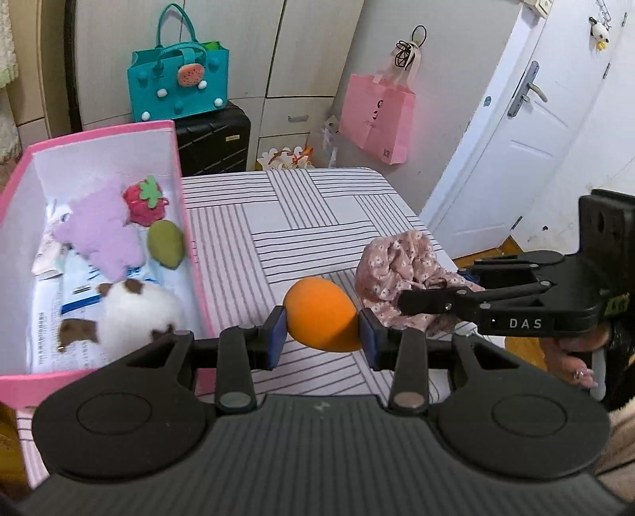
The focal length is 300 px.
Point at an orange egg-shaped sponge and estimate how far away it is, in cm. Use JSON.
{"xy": [320, 314], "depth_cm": 14.6}
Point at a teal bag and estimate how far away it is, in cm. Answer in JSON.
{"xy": [181, 79], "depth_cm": 63.8}
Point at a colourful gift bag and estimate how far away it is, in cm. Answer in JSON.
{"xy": [378, 112], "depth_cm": 95.1}
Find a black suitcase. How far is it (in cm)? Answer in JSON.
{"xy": [212, 140], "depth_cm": 82.0}
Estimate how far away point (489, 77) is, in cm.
62.9
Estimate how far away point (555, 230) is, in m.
1.30
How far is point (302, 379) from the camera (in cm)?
25.5
